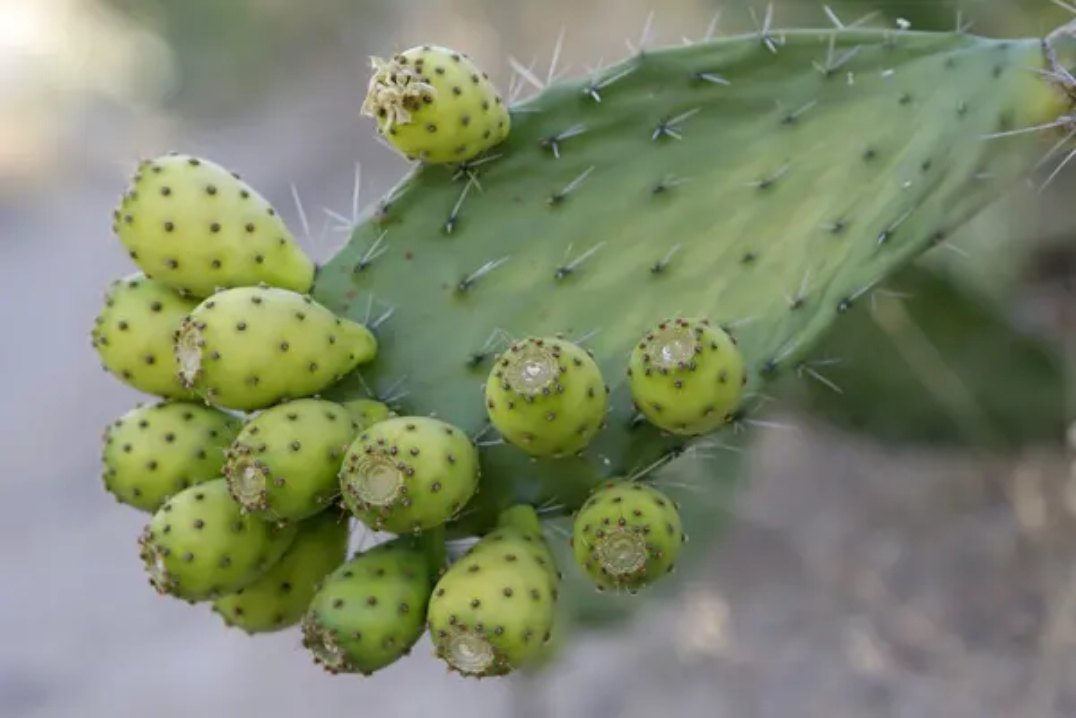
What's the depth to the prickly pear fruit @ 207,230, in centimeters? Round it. about 62cm
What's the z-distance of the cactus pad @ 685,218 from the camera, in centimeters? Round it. about 67cm
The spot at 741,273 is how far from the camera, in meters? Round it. about 0.66m
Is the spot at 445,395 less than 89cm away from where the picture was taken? yes
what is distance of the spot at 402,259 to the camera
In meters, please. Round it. about 0.66m
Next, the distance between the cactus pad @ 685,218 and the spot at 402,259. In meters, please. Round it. about 0.11m
